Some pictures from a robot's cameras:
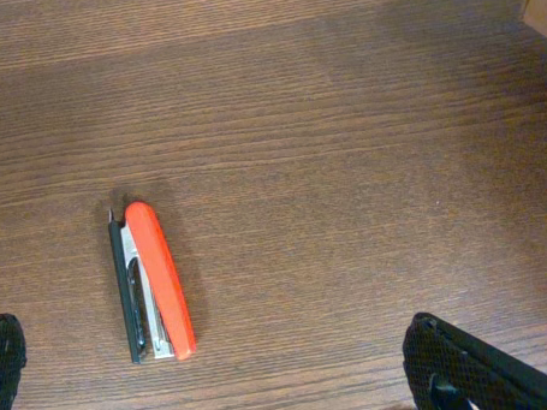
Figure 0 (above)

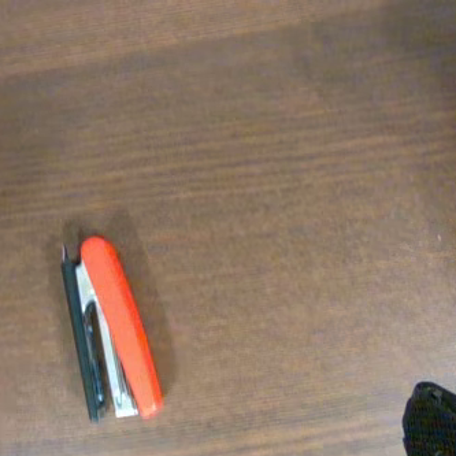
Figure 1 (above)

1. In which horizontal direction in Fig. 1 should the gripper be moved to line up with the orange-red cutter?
Left.
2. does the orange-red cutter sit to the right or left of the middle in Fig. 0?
Left.
